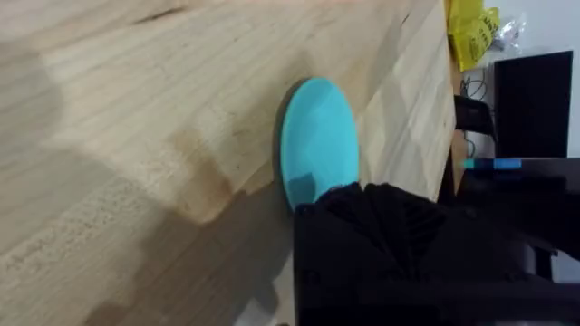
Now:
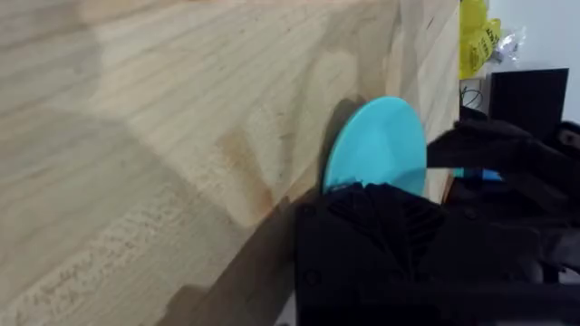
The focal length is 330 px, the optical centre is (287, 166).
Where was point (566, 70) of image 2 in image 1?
[571, 52]
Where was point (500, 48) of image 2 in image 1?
[500, 36]
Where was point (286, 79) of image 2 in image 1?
[237, 82]
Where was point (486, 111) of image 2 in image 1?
[490, 102]
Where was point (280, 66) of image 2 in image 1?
[229, 71]
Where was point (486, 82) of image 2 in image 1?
[489, 72]
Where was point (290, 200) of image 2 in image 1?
[250, 190]
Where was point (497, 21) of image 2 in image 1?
[495, 10]
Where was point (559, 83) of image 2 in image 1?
[565, 67]
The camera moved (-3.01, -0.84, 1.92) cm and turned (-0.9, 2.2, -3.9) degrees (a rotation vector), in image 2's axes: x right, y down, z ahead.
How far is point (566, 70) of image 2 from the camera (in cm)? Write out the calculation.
In image 1: (571, 52)
Lens distortion: small
With the camera's turn undone = (571, 52) rotated by (0.9, -2.2, 3.9) degrees = (558, 69)
Disparity in x = 558 − 566 = -8 px, too small to triangulate
Depth ≈ 176.6 cm
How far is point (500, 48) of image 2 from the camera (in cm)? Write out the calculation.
In image 1: (500, 36)
Lens distortion: small
With the camera's turn undone = (500, 36) rotated by (0.9, -2.2, 3.9) degrees = (492, 47)
Disparity in x = 492 − 500 = -8 px, too small to triangulate
Depth ≈ 194.2 cm
